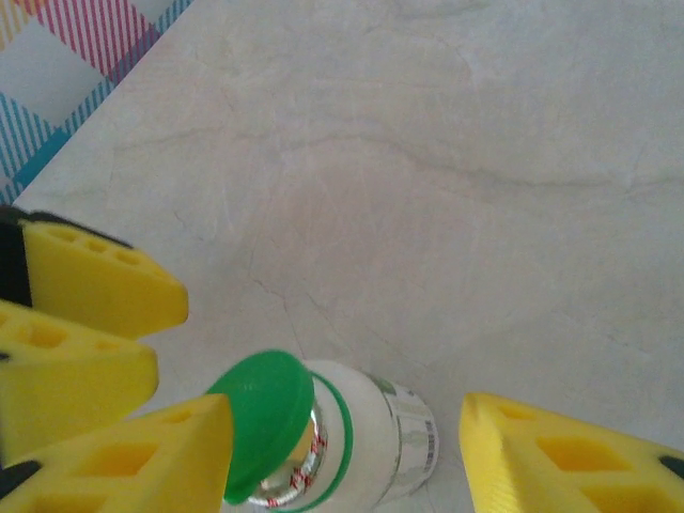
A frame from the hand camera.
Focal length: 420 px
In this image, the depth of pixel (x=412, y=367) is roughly 21.0 cm.
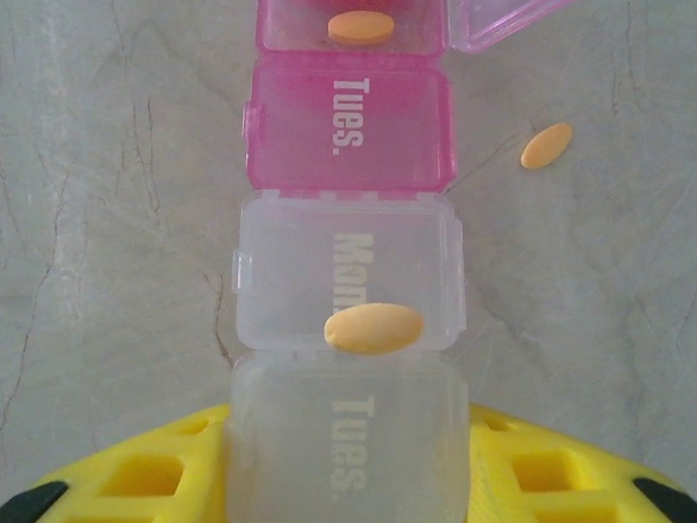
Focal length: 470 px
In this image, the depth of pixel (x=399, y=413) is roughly 8.0 cm.
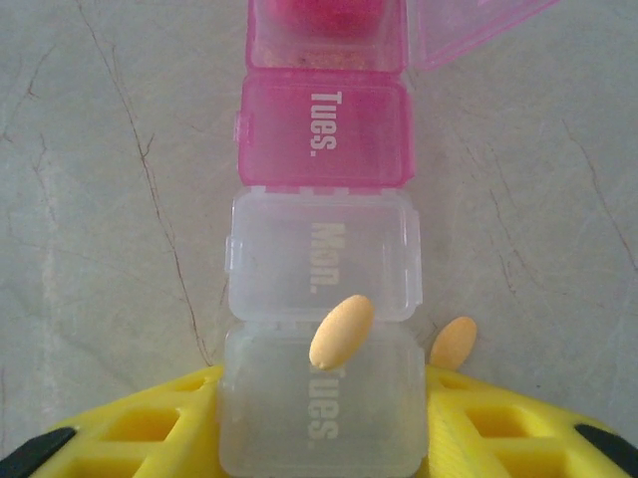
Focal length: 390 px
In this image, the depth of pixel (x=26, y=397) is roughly 9.5 cm.
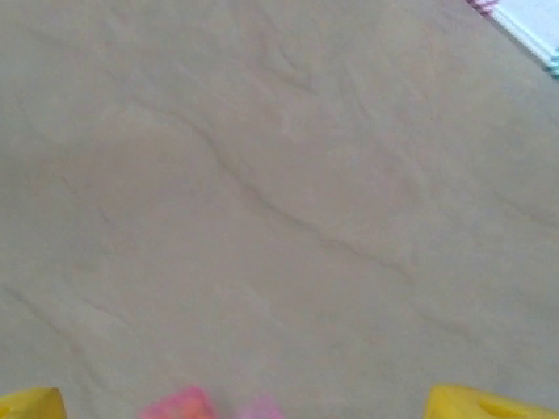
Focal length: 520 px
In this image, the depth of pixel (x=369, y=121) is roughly 47.5 cm.
